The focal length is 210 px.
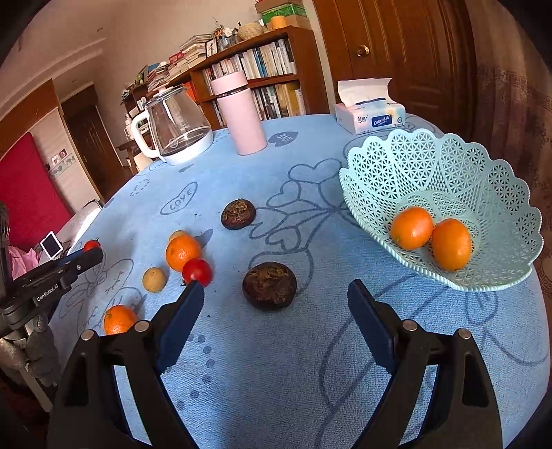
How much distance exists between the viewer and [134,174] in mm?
2683

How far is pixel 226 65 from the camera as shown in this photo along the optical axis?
1027mm

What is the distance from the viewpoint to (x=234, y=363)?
0.430ft

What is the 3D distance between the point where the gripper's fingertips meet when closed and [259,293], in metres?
0.028

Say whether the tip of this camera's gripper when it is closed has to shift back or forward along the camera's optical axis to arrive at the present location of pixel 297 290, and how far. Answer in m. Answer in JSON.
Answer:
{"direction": "forward", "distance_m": 0.038}

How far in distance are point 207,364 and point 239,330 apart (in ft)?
0.130

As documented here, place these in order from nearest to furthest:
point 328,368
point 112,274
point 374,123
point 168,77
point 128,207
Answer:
point 328,368, point 112,274, point 374,123, point 128,207, point 168,77

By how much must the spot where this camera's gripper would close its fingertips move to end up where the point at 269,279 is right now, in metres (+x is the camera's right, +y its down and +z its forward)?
(-0.004, 0.004, 0.027)

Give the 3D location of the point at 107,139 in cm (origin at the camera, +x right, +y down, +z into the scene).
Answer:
(-385.1, -201.5, 349.0)

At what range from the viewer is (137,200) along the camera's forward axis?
0.381 m

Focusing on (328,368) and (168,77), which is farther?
(168,77)

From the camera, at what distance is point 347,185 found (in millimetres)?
174

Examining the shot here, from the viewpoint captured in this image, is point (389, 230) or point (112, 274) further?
point (112, 274)

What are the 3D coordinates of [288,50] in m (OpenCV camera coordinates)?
(0.073, -0.883, 0.796)

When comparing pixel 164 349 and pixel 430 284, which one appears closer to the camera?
pixel 164 349

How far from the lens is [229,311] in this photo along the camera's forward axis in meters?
0.166

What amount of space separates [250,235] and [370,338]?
170 mm

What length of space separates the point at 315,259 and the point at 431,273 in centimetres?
10.3

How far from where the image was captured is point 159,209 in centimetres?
32.8

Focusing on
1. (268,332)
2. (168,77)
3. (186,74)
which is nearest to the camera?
(268,332)

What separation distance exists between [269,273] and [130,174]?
427.1 centimetres

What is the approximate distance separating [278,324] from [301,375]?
0.144ft

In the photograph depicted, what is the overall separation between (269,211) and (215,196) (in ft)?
0.339

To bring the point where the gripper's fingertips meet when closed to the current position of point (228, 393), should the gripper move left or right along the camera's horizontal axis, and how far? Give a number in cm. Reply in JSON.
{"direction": "left", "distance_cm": 3.3}

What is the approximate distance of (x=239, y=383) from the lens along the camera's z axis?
0.118m

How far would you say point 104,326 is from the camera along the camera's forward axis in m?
0.139

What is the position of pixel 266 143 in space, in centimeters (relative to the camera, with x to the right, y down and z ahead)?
(-1.4, -16.6, 40.3)
